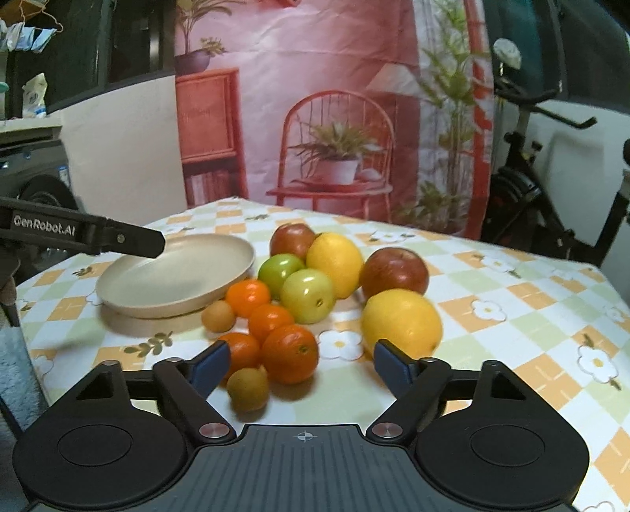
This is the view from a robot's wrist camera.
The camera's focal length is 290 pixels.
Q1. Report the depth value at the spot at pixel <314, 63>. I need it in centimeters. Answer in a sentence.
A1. Relative to the camera, the spot at pixel <314, 63> sits at a depth of 78.5 centimetres.

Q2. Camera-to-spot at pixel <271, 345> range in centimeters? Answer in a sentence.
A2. From the viewpoint of this photo, the spot at pixel <271, 345> is 18.9 centimetres away.

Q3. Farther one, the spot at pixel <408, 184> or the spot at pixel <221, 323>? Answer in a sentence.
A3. Checking the spot at pixel <408, 184> against the spot at pixel <221, 323>, the farther from the camera turns out to be the spot at pixel <408, 184>.

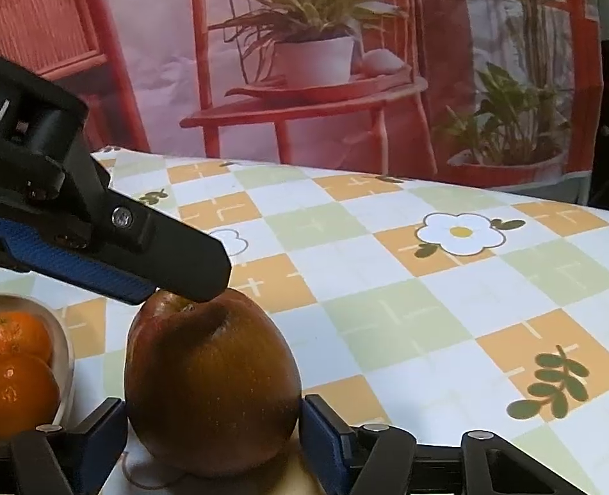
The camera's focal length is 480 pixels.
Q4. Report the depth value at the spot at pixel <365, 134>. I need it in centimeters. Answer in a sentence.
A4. Relative to the camera, the spot at pixel <365, 134> sits at a depth of 87.1 centimetres.

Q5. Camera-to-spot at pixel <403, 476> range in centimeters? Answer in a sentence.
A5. From the viewpoint of this photo, the spot at pixel <403, 476> is 7.6 centimetres away.

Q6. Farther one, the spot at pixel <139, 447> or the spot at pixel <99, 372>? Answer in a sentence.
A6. Checking the spot at pixel <139, 447> against the spot at pixel <99, 372>, the farther from the camera turns out to be the spot at pixel <99, 372>.

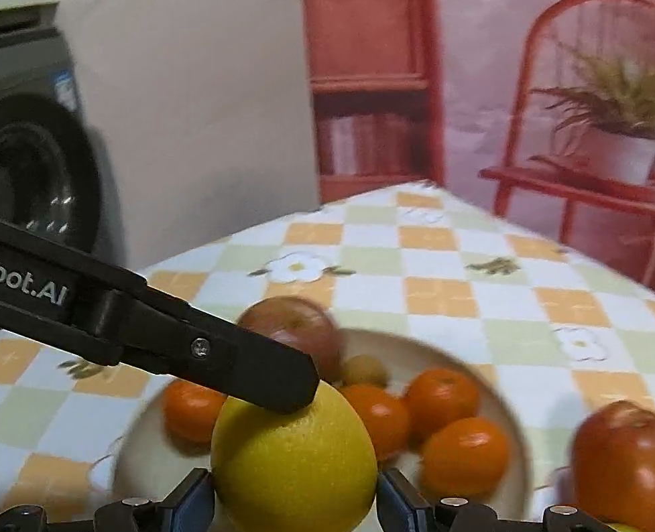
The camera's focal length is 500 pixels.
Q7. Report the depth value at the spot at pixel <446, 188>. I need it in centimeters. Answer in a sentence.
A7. Relative to the camera, the spot at pixel <446, 188> sits at a depth of 82.5 centimetres.

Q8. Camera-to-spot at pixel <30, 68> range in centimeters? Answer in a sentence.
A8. From the viewpoint of this photo, the spot at pixel <30, 68> is 93.9 centimetres away.

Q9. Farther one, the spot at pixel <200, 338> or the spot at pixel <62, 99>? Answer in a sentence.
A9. Checking the spot at pixel <200, 338> against the spot at pixel <62, 99>, the farther from the camera turns out to be the spot at pixel <62, 99>.

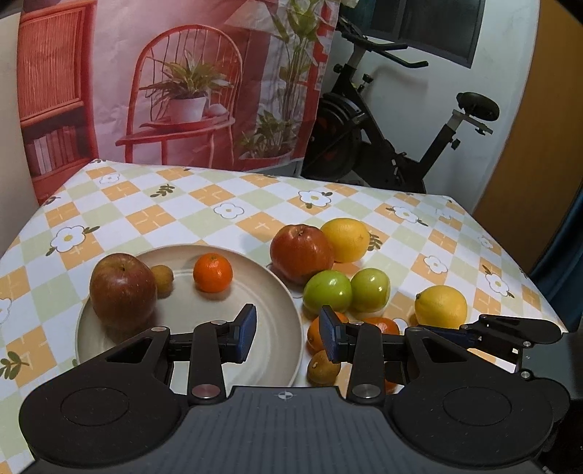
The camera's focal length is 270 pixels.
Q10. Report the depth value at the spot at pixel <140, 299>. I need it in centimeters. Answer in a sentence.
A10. Relative to the camera, the spot at pixel <140, 299> sits at a depth of 19.3 centimetres.

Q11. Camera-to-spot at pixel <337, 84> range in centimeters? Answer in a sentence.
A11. From the viewpoint of this photo, the spot at pixel <337, 84> is 121.4 centimetres away.

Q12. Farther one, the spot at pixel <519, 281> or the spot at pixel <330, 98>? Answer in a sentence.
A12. Checking the spot at pixel <519, 281> against the spot at pixel <330, 98>, the farther from the camera turns out to be the spot at pixel <330, 98>.

